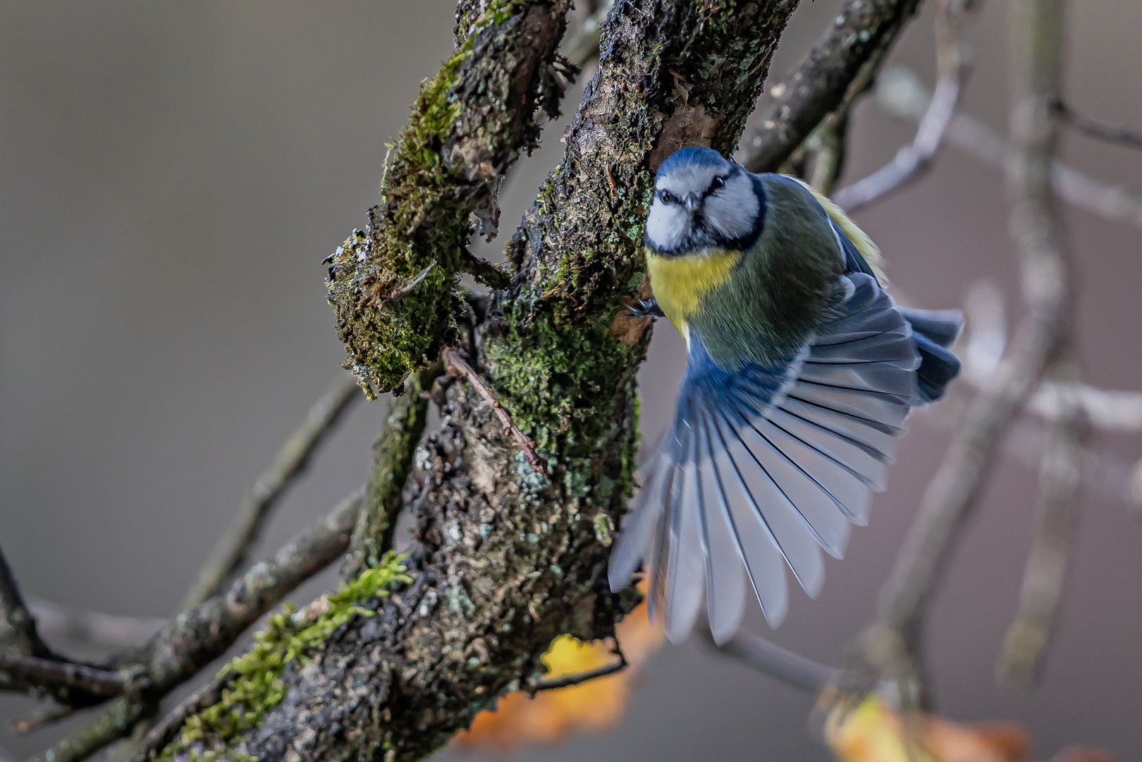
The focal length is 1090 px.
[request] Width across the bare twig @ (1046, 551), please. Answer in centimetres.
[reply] 1 cm
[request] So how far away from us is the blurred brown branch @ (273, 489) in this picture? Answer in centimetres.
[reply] 24 cm
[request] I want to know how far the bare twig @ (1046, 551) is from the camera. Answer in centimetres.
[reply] 28 cm
